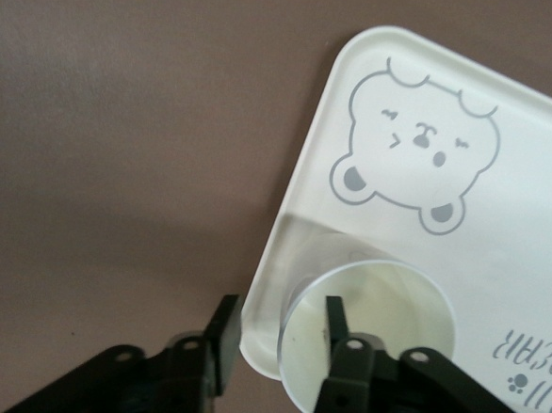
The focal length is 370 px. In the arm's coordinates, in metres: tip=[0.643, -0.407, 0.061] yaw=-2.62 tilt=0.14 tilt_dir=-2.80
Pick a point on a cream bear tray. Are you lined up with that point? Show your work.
Cream bear tray: pixel (438, 161)
Spot straight below the gripper: (281, 329)
Error right in the image ≈ 0.104 m
Error up in the image ≈ 0.071 m
Image right, in the arm's axes = (cos(yaw), sin(yaw)) = (cos(-2.62), sin(-2.62)) = (-0.867, -0.498)
Image up, in the arm's axes = (-sin(yaw), cos(yaw)) = (0.498, -0.867)
Move = error right × image right + error up × image up = 0.104 × (-0.867, -0.498) + 0.071 × (0.498, -0.867) = (-0.055, -0.113) m
Target = tip + move = (0.643, -0.407) + (-0.055, -0.113) = (0.588, -0.520) m
Distance to move = √((-0.055)² + (-0.113)²) = 0.126 m
Lined up (within 0.02 m)? 0.126 ≥ 0.02, so no
